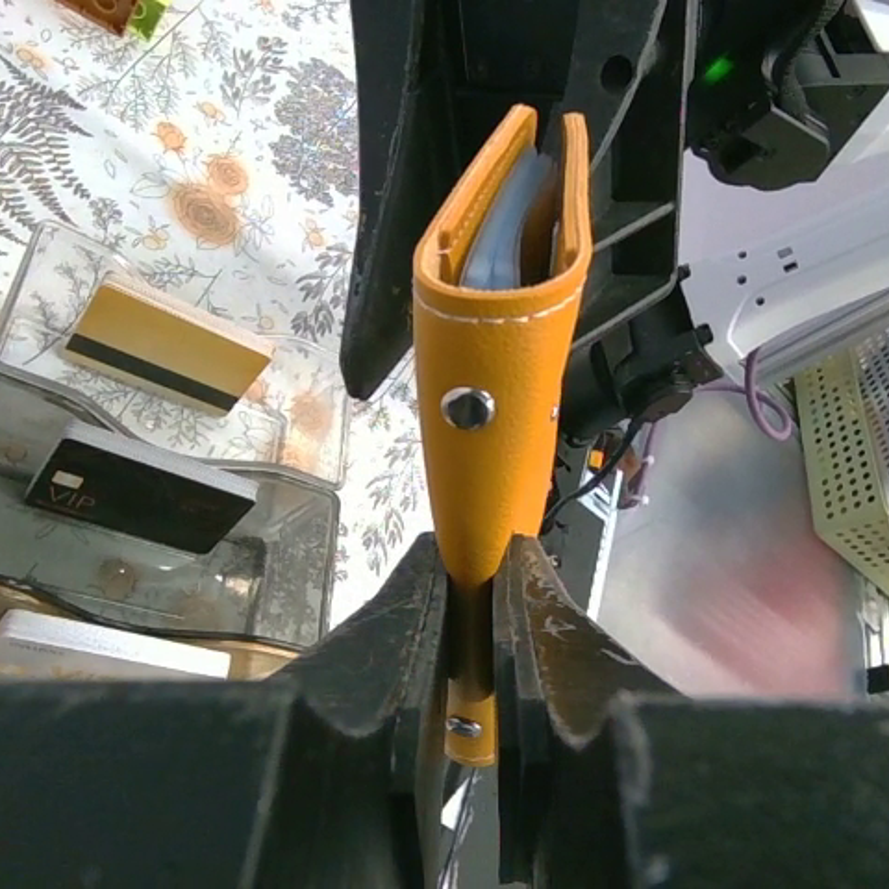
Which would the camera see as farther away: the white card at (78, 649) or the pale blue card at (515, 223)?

white card

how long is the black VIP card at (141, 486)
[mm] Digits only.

85

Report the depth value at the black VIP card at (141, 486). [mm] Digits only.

348

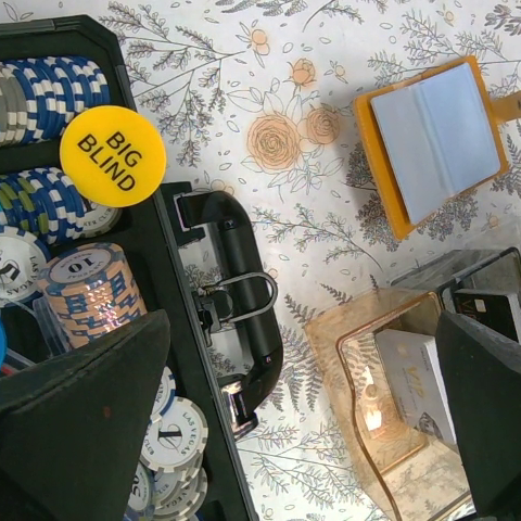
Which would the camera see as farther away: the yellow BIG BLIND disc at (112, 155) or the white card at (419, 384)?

white card

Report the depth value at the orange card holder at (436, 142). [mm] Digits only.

372

